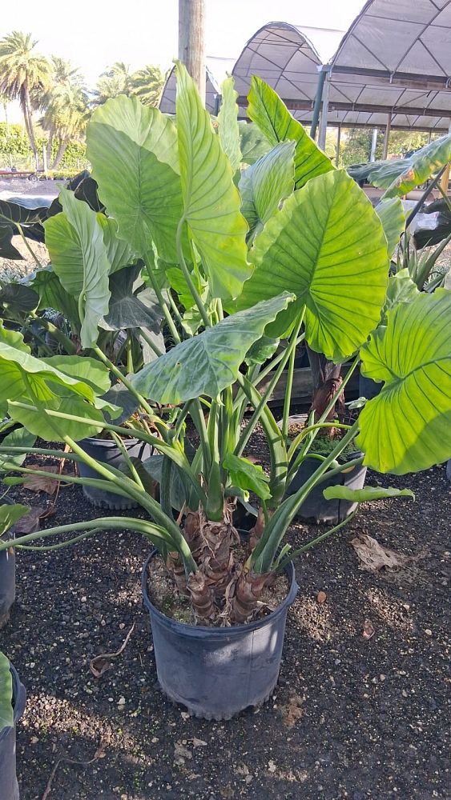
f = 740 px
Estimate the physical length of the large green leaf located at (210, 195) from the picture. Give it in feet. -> 1.9
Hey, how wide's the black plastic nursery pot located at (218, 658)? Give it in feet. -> 1.2
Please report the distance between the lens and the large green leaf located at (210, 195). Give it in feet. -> 6.0
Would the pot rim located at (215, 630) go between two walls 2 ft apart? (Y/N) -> Y
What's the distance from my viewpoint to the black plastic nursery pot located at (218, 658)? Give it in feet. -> 7.3
